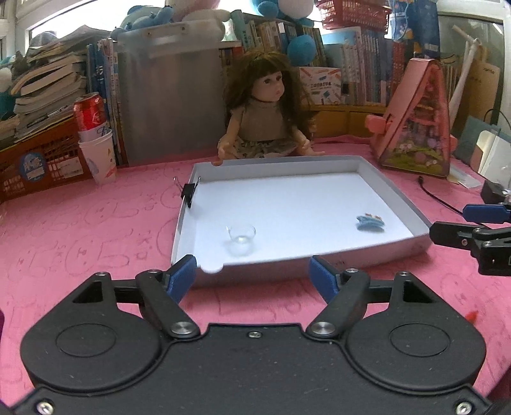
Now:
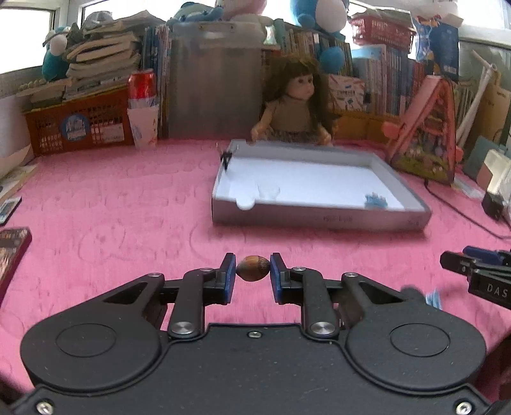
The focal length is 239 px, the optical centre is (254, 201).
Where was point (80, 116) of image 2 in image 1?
[35, 154]
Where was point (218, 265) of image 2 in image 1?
hidden
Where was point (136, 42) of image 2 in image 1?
[80, 62]
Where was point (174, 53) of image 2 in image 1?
[122, 68]
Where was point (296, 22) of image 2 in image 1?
[257, 12]
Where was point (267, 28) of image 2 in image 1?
[225, 23]
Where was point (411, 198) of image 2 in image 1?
[410, 212]
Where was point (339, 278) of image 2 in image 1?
hidden
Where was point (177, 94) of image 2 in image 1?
[131, 114]
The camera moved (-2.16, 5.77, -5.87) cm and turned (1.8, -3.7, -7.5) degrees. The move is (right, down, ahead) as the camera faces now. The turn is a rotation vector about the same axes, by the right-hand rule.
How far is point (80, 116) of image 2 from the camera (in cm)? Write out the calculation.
In image 1: (35, 154)
Lens distortion: too large to triangulate
Estimated depth ≈ 47.3 cm
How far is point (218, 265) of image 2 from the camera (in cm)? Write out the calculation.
In image 1: hidden, so can't triangulate
Estimated depth ≈ 22.3 cm
